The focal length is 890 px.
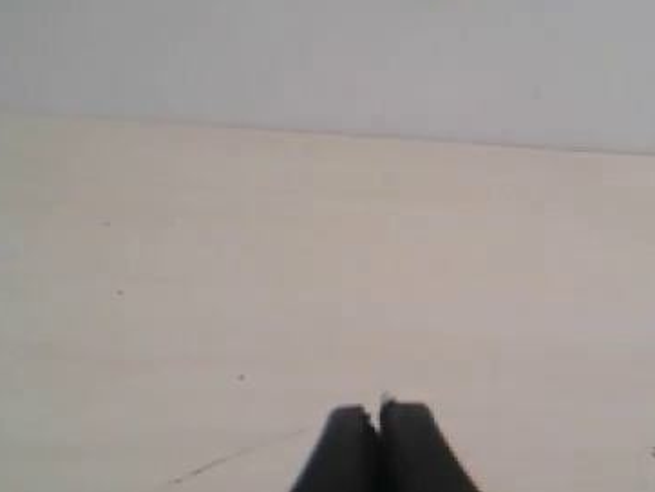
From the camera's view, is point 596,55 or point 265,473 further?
point 596,55

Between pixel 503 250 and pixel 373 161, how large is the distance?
13.9 cm

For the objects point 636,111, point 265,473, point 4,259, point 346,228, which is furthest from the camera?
point 636,111

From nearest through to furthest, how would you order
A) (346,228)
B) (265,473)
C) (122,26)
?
(265,473) → (346,228) → (122,26)

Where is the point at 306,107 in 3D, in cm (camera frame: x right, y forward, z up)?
(-1.6, 68.2, 10.6)

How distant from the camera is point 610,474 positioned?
400 mm

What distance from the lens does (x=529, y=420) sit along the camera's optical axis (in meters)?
0.427

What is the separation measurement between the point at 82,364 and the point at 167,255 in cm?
10.4

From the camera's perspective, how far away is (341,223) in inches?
22.66

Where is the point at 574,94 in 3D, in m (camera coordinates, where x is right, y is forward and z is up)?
(0.193, 0.688, 0.118)

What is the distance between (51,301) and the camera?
1.562 feet

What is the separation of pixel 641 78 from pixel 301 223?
307 millimetres

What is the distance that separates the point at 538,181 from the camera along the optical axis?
655mm

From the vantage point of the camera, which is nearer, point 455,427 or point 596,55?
point 455,427

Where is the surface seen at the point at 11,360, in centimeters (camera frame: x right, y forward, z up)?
(-15.0, 43.4, -5.5)

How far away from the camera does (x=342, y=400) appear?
429 mm

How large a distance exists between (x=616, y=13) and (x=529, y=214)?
0.173m

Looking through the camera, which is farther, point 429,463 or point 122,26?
point 122,26

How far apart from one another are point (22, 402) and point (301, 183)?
26.7 cm

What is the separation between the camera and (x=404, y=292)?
51.4 centimetres

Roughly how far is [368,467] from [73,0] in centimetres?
59.2

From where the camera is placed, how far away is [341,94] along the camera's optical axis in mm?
678

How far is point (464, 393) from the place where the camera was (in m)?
0.440
